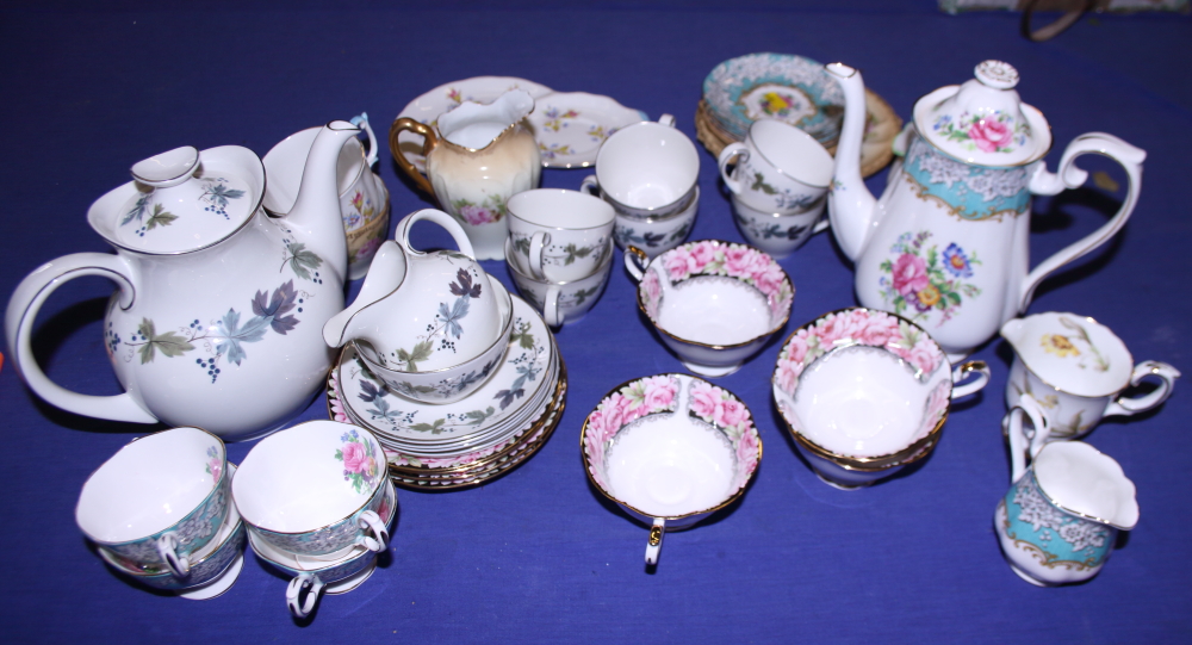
Query: Depth to the stacked china plate at (464, 421), please.
1. 543 mm
2. 320 mm
3. 919 mm
Result: 1
Query: What is the direct line distance between the pink floral teacup at (867, 394) and the ceramic teapot at (960, 206)?
1. 201 mm
2. 142 mm
Result: 2
Query: Does the ceramic teapot at (960, 206) appear closer to the camera than the spot at pixel (47, 90) in this picture?
1. No
2. Yes
Result: 2
Query: Based on this photo, what's the distance between the spot at pixel (314, 224) and the stacked china plate at (464, 421)?
1. 160 mm
2. 274 mm
Result: 1
Query: camera to the pink floral teacup at (867, 394) distance pls
1. 607 mm
2. 379 mm
3. 972 mm
Result: 1
